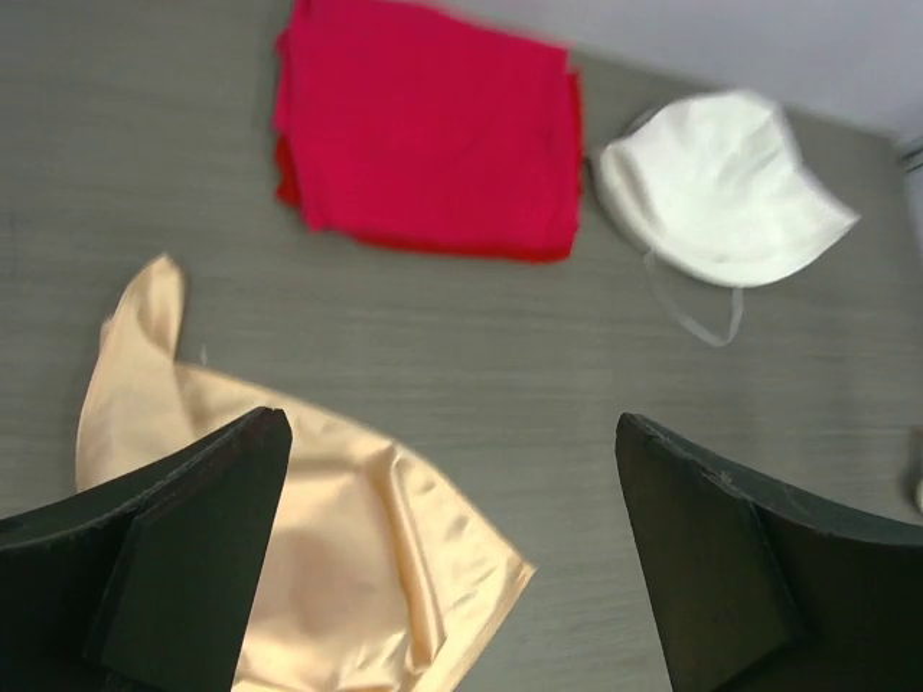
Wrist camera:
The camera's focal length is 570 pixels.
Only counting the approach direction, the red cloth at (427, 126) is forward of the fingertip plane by 36 centimeters.
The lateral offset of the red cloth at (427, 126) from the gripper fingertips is 2 centimeters left.
